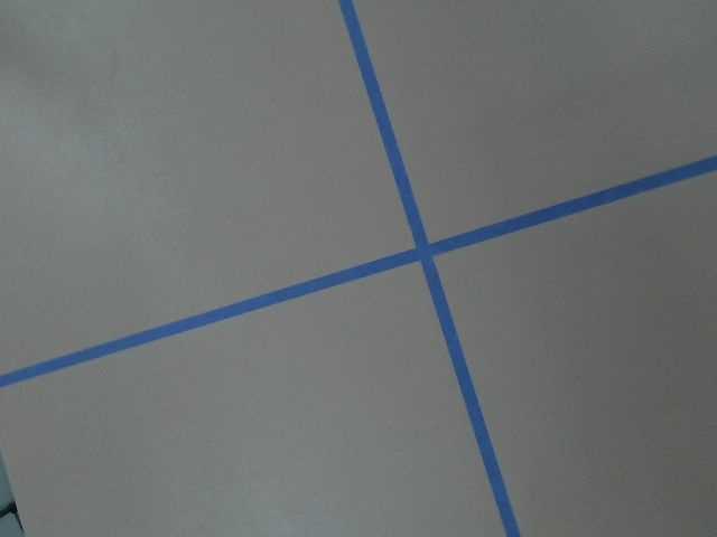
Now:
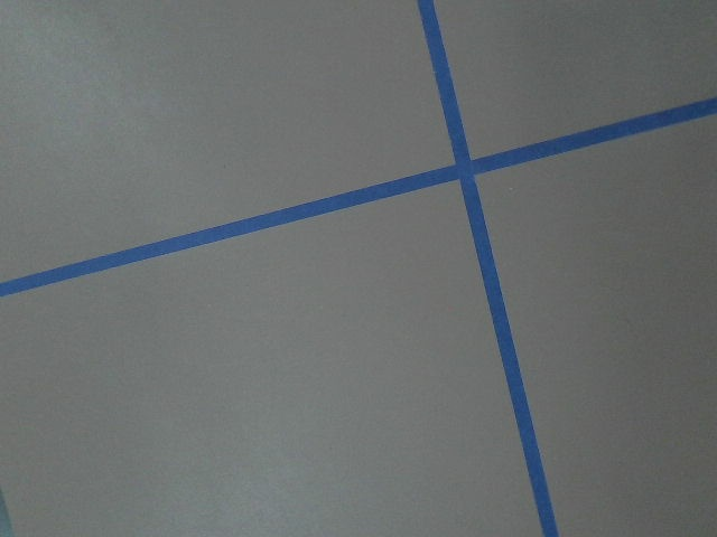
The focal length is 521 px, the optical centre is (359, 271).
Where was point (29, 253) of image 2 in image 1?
[51, 341]
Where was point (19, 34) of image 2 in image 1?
[37, 152]
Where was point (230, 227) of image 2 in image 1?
[224, 311]
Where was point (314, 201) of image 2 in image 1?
[296, 285]
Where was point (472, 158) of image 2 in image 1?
[430, 242]
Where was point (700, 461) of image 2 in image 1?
[655, 503]
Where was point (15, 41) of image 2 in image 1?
[34, 159]
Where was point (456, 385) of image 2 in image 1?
[430, 443]
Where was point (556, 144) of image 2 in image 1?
[502, 226]
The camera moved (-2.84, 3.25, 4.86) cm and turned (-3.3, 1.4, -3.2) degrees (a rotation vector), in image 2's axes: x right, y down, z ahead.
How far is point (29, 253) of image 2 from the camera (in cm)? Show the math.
In image 1: (51, 341)
Lens distortion: small
With the camera's turn undone = (51, 341) rotated by (3.3, -1.4, 3.2) degrees = (33, 294)
Disparity in y = 294 - 253 = 41 px
Pixels from centre = 294 - 271 = 23 px
Depth = (focal length * move down - pixels from centre * move ahead) / disparity = (521 * 3.25 - 23 * 4.86) / 41 = (1693.25 - 111.78) / 41 = 1581.47 / 41 = 38.6 cm
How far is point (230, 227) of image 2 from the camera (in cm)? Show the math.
In image 1: (224, 311)
Lens distortion: small
With the camera's turn undone = (224, 311) rotated by (3.3, -1.4, 3.2) degrees = (209, 273)
Disparity in y = 273 - 227 = 46 px
Pixels from centre = 273 - 271 = 2 px
Depth = (focal length * move down - pixels from centre * move ahead) / disparity = (521 * 3.25 - 2 * 4.86) / 46 = (1693.25 - 9.72) / 46 = 1683.53 / 46 = 36.6 cm
